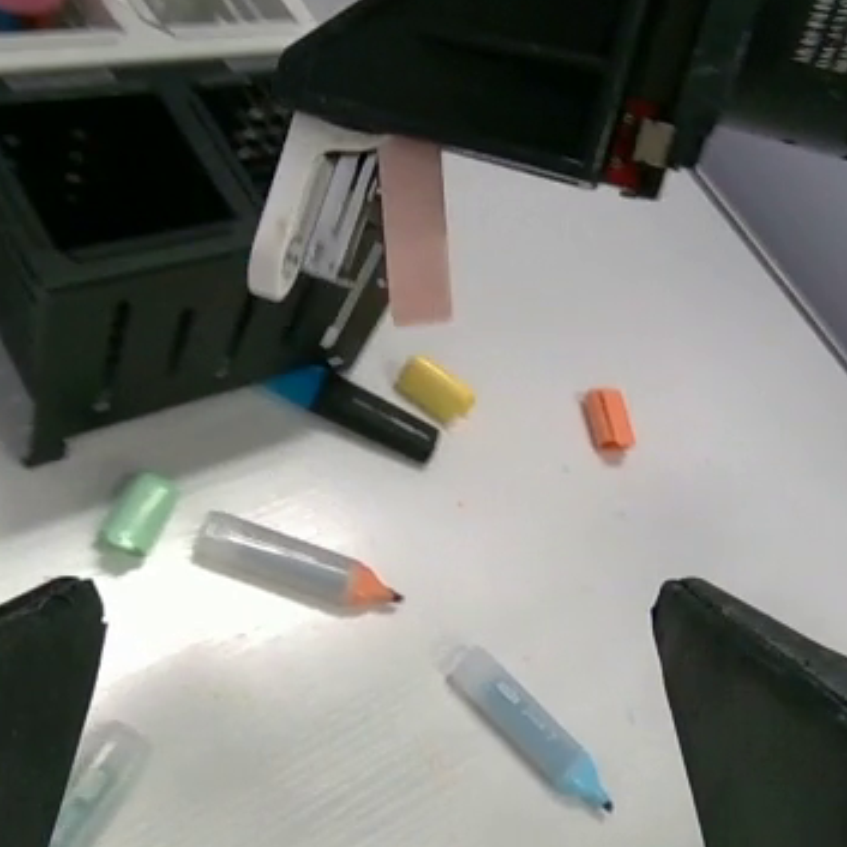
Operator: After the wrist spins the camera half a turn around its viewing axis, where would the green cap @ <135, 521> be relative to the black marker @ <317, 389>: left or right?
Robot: Right.
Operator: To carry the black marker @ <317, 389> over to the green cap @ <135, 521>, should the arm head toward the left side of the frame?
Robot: Yes.
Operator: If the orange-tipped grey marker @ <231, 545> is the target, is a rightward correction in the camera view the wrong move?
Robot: Yes.
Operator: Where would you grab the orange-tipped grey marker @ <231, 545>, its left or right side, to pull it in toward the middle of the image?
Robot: Right.
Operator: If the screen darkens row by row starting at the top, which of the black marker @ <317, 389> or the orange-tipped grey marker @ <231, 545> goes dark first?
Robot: The black marker.
